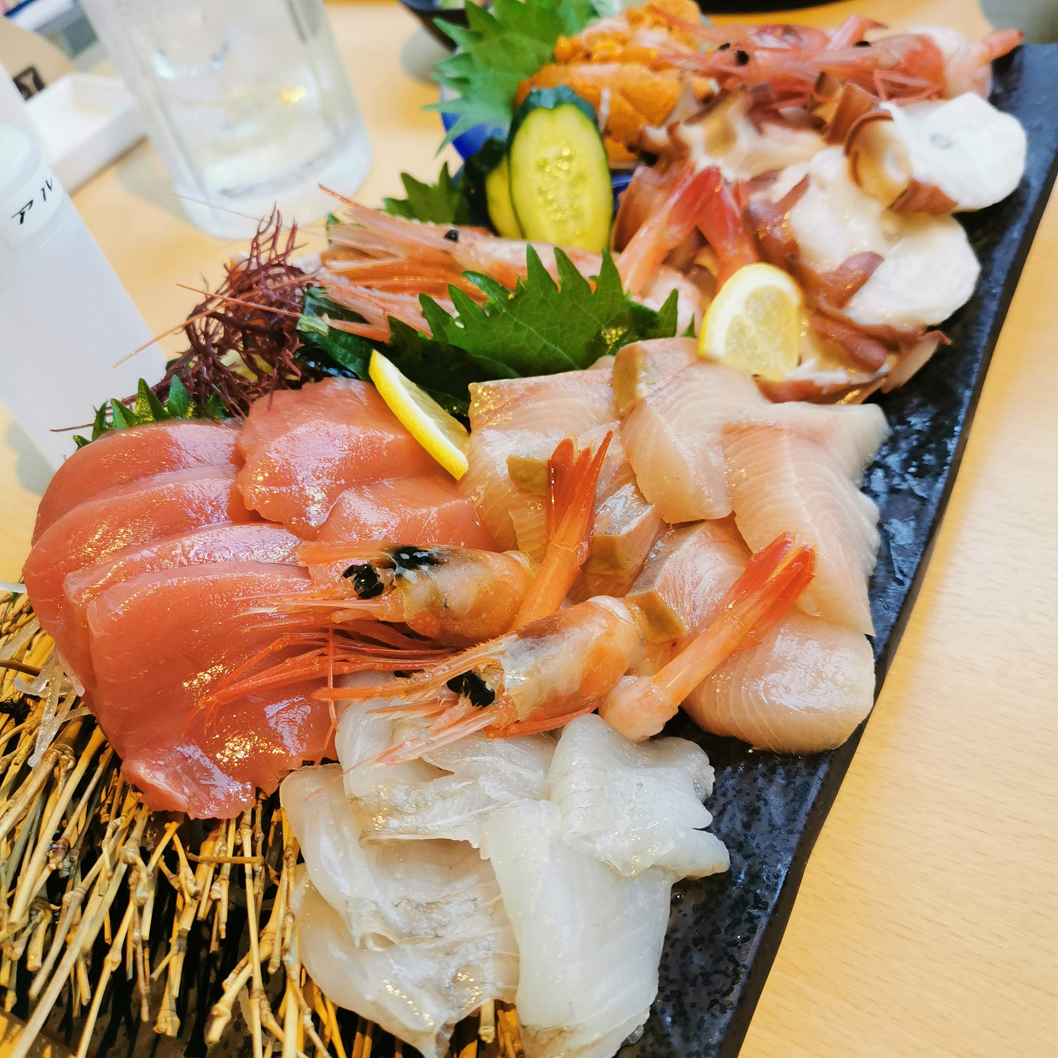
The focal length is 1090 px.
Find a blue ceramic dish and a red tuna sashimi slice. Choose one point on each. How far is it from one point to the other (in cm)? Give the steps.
Blue ceramic dish: pixel (488, 131), depth ≈ 40.9 cm
Red tuna sashimi slice: pixel (179, 676), depth ≈ 27.3 cm
Gap across the image ≈ 20.0 cm
Depth gap = 40.9 − 27.3 = 13.6 cm
Total distance = √(gap across the image² + depth gap²) = √(20.0² + 13.6²) = 24.2 cm
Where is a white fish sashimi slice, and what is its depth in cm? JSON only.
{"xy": [435, 781], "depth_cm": 24.7}
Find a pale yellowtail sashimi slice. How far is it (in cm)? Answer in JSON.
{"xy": [805, 511], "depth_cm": 28.2}
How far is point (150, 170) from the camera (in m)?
0.57
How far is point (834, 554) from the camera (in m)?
0.28
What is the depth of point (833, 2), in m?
0.55
